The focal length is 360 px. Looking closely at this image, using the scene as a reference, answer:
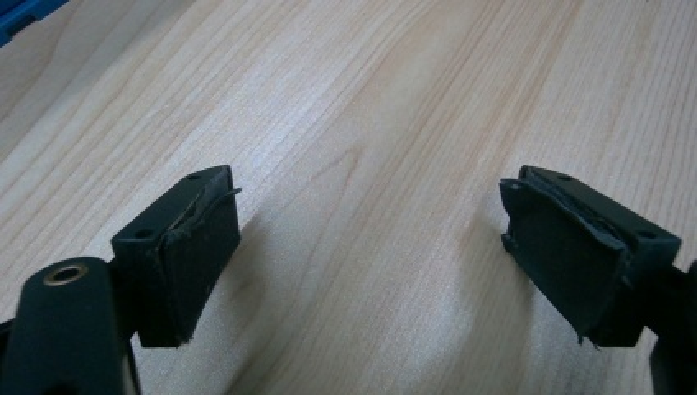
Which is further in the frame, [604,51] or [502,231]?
[604,51]

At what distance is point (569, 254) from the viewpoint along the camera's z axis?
0.220ft

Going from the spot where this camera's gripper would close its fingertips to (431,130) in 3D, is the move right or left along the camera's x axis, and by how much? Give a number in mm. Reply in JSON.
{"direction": "right", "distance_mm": 23}

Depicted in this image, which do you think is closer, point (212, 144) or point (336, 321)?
point (336, 321)

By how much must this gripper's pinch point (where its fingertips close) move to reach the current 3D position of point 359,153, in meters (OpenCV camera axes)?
(-0.001, -0.009, 0.006)

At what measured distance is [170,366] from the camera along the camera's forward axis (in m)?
0.088

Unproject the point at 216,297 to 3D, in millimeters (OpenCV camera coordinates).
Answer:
(-36, 27, 96)

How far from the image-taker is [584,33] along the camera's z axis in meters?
0.137

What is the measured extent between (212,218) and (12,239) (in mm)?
69

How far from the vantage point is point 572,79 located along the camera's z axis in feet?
0.419

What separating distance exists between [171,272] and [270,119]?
0.068 m

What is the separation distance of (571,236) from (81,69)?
0.160m

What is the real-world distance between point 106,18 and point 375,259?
0.140 m

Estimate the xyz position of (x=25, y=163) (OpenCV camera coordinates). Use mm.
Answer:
(-102, -11, 112)

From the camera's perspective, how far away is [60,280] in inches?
2.45

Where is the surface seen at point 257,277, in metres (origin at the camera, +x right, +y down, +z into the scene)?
(-0.025, 0.022, 0.098)

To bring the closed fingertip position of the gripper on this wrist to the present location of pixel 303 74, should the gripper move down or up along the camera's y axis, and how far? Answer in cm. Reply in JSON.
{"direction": "up", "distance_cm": 3.9}

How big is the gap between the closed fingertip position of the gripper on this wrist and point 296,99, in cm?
4.0

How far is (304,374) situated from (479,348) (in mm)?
44

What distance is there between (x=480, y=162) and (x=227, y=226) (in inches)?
3.08

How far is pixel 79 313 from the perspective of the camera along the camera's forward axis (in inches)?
2.08

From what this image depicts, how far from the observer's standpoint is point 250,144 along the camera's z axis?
115 millimetres

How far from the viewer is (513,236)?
97 millimetres

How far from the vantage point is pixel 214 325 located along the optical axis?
0.304 ft

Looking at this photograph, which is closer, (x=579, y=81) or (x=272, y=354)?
(x=272, y=354)
